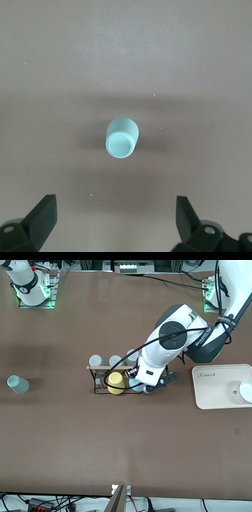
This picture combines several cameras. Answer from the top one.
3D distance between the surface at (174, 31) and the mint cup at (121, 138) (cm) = 24
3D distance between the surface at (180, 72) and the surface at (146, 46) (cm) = 9
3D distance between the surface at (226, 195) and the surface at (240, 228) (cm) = 11
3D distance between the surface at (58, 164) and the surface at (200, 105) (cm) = 36
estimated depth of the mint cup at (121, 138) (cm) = 39
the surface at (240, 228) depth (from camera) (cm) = 53
